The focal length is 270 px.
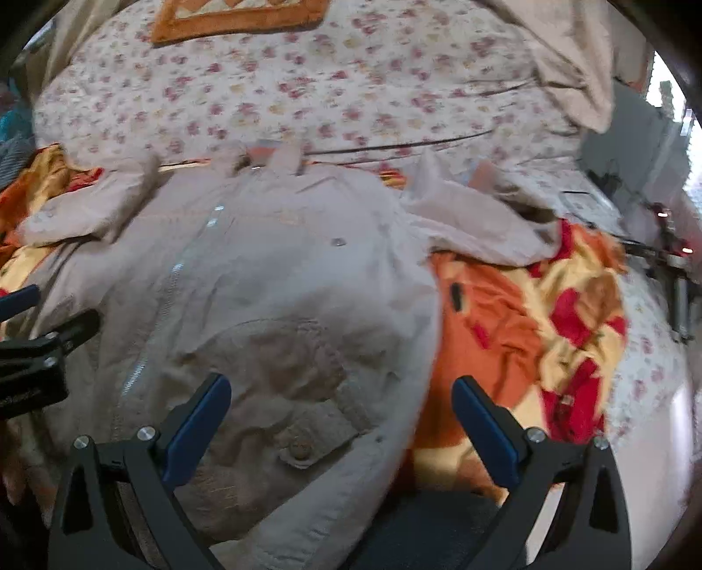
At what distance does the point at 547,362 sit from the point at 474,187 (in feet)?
0.91

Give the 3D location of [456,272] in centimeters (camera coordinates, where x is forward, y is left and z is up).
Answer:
(24.3, -11.4, 2.6)

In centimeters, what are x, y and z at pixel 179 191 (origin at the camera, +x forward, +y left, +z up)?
(31.8, 23.3, 15.7)

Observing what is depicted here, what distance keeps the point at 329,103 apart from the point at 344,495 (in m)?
0.55

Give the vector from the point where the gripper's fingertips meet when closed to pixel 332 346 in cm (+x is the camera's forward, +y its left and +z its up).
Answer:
(5.4, 0.6, 0.4)

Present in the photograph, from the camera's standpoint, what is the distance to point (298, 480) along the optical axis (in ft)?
0.46

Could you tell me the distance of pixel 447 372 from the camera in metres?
0.18

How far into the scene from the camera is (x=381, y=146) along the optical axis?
431 mm

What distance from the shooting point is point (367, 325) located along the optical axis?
0.20 m

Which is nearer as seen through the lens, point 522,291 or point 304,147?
point 522,291

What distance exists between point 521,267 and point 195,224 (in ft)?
1.32

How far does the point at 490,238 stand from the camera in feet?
0.94

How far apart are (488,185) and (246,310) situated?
1.235 ft

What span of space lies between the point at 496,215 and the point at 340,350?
273 millimetres

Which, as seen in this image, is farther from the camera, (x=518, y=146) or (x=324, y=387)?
(x=518, y=146)

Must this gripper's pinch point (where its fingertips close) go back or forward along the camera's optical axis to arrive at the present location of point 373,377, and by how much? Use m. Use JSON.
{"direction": "forward", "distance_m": 0.049}

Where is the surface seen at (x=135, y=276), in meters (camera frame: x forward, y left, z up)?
(0.201, 0.193, 0.022)

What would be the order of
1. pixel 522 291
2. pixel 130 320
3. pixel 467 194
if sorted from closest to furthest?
pixel 130 320 < pixel 522 291 < pixel 467 194

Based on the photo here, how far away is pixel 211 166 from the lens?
37.1 cm

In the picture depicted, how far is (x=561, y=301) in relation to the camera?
0.25 meters

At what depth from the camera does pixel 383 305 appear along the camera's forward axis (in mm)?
215

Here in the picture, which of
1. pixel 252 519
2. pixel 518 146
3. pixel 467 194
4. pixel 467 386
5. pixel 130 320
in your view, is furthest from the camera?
pixel 518 146

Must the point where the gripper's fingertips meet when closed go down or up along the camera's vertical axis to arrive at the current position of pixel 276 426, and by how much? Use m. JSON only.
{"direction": "down", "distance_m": 0.045}

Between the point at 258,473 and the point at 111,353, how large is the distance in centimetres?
14.6

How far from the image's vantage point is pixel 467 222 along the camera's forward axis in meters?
0.28

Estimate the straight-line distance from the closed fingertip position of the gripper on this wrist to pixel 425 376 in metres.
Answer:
0.06

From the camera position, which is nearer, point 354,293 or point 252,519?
point 252,519
